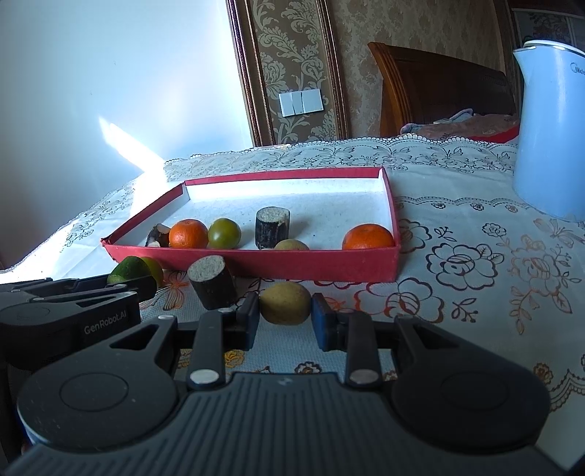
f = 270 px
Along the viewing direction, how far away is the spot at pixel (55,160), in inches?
about 27.4 in

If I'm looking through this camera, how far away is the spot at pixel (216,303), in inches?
about 8.1 in

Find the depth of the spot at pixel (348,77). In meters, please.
about 1.026 m

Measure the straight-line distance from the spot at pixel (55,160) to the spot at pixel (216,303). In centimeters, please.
about 96.6 cm

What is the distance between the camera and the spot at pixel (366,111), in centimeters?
about 112.7 cm

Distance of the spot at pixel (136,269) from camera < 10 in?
yes

